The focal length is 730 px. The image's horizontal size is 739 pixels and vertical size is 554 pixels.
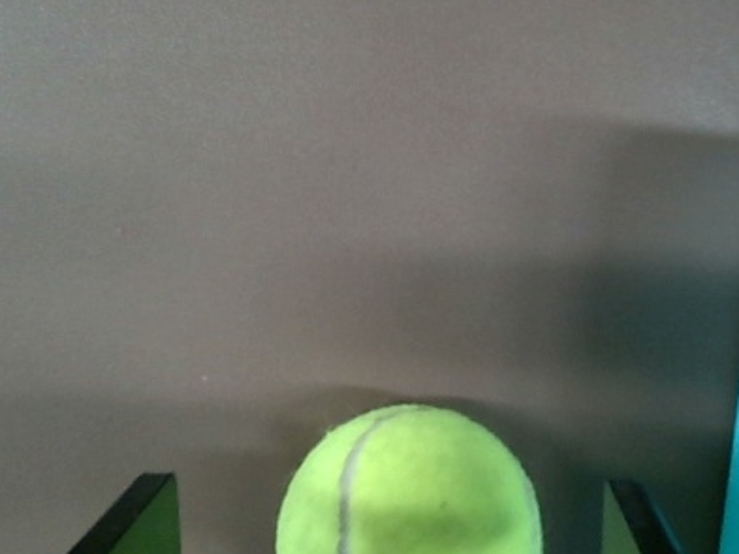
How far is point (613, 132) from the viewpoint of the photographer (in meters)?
0.207

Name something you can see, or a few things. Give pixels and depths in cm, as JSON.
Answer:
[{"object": "tennis ball", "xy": [408, 538], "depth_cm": 17.0}]

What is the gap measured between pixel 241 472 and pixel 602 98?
15.2 cm

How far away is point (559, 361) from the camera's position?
0.713 feet

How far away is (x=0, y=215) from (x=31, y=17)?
54 mm

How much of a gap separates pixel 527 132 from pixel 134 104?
110 mm

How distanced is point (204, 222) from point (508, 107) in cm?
9.3

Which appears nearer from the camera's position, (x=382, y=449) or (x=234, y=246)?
(x=382, y=449)

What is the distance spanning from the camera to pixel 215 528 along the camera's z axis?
224mm

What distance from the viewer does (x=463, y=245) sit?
211mm

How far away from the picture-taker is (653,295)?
0.215 meters

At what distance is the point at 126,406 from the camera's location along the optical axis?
21.7 cm

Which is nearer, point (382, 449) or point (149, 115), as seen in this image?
point (382, 449)

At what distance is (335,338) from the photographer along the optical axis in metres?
0.215

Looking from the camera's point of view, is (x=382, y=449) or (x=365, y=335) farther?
(x=365, y=335)

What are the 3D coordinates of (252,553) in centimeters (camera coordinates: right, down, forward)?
(-3.4, 8.2, 22.5)

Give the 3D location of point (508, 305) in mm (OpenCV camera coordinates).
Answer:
(41, 8, 214)

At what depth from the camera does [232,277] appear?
8.35 inches
